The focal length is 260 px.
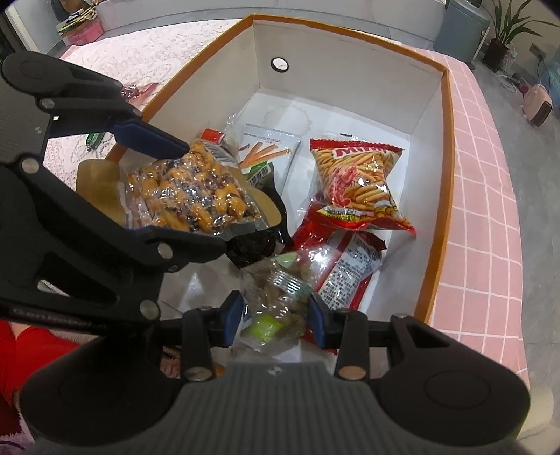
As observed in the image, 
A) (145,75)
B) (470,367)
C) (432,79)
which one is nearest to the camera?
(470,367)

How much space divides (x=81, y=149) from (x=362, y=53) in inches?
15.78

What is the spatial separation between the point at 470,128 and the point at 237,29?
35.1cm

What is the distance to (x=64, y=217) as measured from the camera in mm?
67

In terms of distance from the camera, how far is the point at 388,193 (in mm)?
178

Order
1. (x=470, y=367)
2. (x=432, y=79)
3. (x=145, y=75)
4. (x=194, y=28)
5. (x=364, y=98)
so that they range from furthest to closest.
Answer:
(x=194, y=28)
(x=145, y=75)
(x=364, y=98)
(x=432, y=79)
(x=470, y=367)

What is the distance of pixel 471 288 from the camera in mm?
218

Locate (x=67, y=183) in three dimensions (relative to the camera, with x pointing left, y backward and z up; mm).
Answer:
(298, -285, 77)

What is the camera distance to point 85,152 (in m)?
0.30

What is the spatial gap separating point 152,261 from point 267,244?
12.3cm

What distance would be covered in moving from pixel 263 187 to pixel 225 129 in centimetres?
10.8

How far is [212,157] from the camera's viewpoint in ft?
0.51

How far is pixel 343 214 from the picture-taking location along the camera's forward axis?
7.35 inches

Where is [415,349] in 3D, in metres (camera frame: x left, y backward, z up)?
(-0.040, -0.062, -0.032)

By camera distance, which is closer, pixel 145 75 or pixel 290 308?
pixel 290 308

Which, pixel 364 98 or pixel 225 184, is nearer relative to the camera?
pixel 225 184

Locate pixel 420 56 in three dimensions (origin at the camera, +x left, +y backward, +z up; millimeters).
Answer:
(-140, -179, 173)

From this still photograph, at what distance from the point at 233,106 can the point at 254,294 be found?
23.7 centimetres

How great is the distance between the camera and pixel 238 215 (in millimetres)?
140

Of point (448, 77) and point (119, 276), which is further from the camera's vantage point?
point (448, 77)

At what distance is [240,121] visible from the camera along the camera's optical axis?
0.29 m

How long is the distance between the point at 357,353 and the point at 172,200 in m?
0.11

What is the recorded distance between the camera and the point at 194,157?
15.1 centimetres
